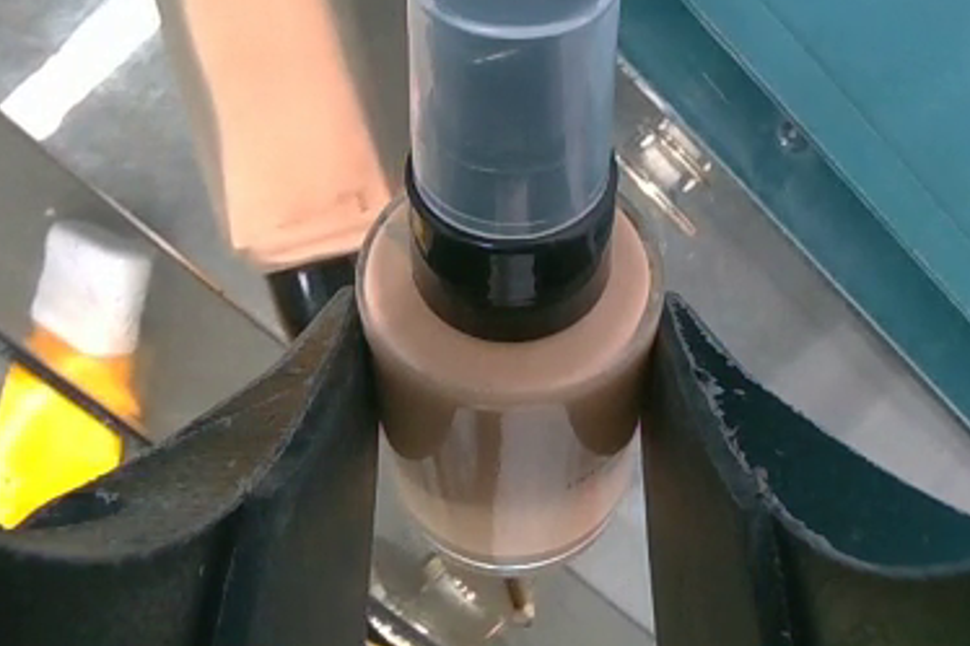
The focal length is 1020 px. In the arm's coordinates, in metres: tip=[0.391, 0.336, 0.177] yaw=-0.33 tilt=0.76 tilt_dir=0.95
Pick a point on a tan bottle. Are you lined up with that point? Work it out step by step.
Tan bottle: pixel (507, 276)
Where the gripper would land, going straight down: (519, 312)
Offset right in the image: about -0.011 m
Offset up in the image: about 0.015 m
Image right, in the arm's axes = (cos(yaw), sin(yaw)) = (cos(-0.33), sin(-0.33)) = (0.946, -0.324)
Image up, in the arm's axes = (-sin(yaw), cos(yaw)) = (0.324, 0.946)
Move = offset right * image right + offset up * image up = -0.011 * (0.946, -0.324) + 0.015 * (0.324, 0.946) = (-0.006, 0.018) m
Target = tip + move = (0.391, 0.336) + (-0.006, 0.018) = (0.385, 0.354) m
Length of the move = sqrt((-0.006)^2 + 0.018^2) = 0.019 m
Lined up (within 0.02 m)? 0.019 < 0.02, so yes
